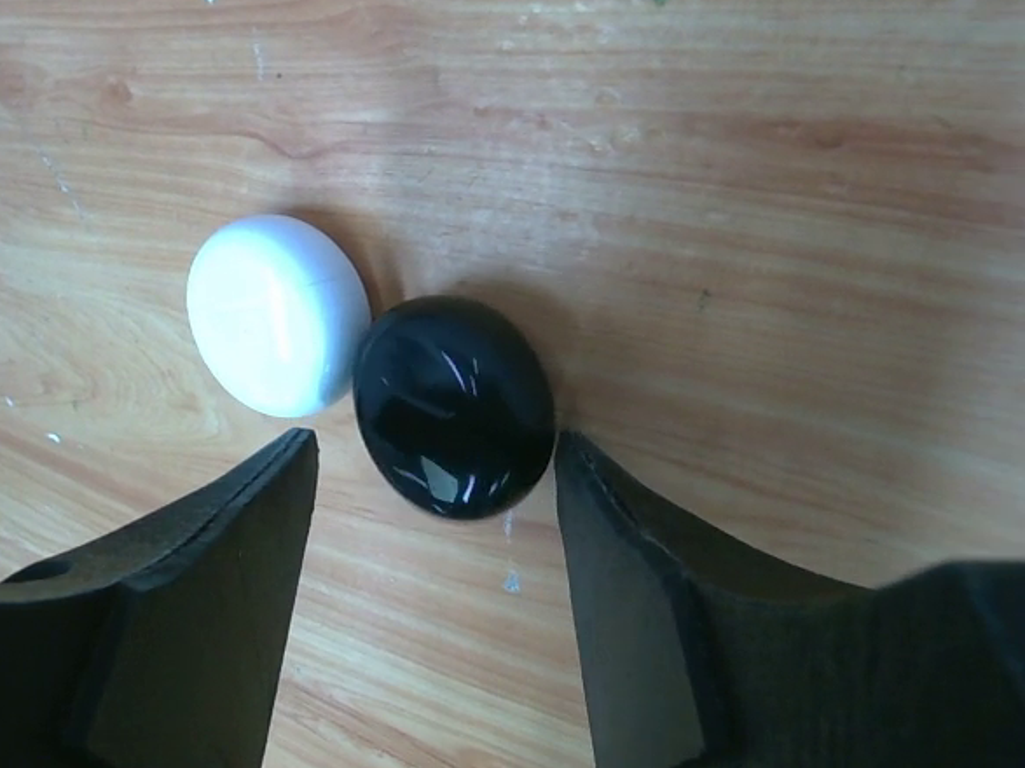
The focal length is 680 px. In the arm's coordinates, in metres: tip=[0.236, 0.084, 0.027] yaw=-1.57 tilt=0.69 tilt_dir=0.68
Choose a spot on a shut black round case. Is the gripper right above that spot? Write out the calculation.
Shut black round case: pixel (451, 405)
Going straight down, the gripper lands at: (435, 449)
Gap right in the picture ≈ 0.009 m
Gap up in the picture ≈ 0.015 m
Picture right, in the arm's axes = (cos(yaw), sin(yaw)) = (cos(-1.57), sin(-1.57)) = (0.001, -1.000)
Picture up, in the arm's axes = (-sin(yaw), cos(yaw)) = (1.000, 0.001)
Move = gap right × picture right + gap up × picture up = 0.009 × (0.001, -1.000) + 0.015 × (1.000, 0.001) = (0.015, -0.009) m
Target = tip + move = (0.236, 0.084) + (0.015, -0.009) = (0.251, 0.075) m
Length of the move = √(0.015² + (-0.009)²) = 0.017 m
Lined up (within 0.02 m)? 0.017 < 0.02, so yes
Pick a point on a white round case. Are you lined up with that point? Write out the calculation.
White round case: pixel (278, 316)
Going straight down, the gripper lands at: (435, 449)
Gap right in the picture ≈ -0.036 m
Gap up in the picture ≈ 0.027 m
Picture right, in the arm's axes = (cos(yaw), sin(yaw)) = (cos(-1.57), sin(-1.57)) = (0.001, -1.000)
Picture up, in the arm's axes = (-sin(yaw), cos(yaw)) = (1.000, 0.001)
Move = gap right × picture right + gap up × picture up = -0.036 × (0.001, -1.000) + 0.027 × (1.000, 0.001) = (0.027, 0.036) m
Target = tip + move = (0.236, 0.084) + (0.027, 0.036) = (0.263, 0.120) m
Length of the move = √(0.027² + 0.036²) = 0.045 m
Lined up (within 0.02 m)? 0.045 ≥ 0.02, so no
